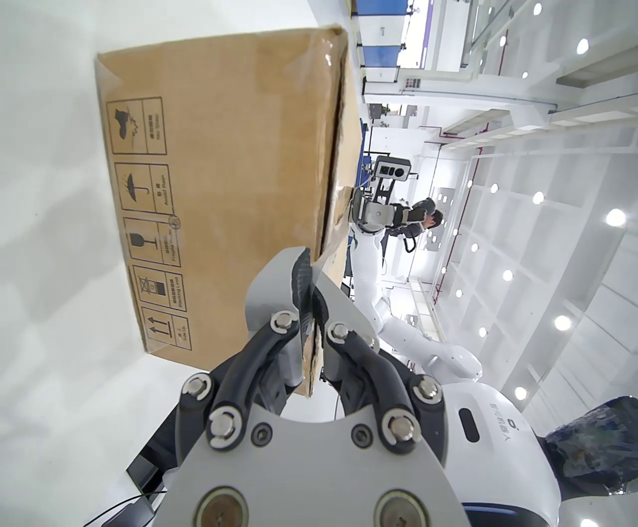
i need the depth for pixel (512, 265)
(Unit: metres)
5.7 m
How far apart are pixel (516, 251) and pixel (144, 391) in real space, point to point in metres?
7.6 m
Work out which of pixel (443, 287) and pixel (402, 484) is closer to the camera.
Pixel (402, 484)
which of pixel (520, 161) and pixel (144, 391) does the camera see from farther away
Pixel (520, 161)
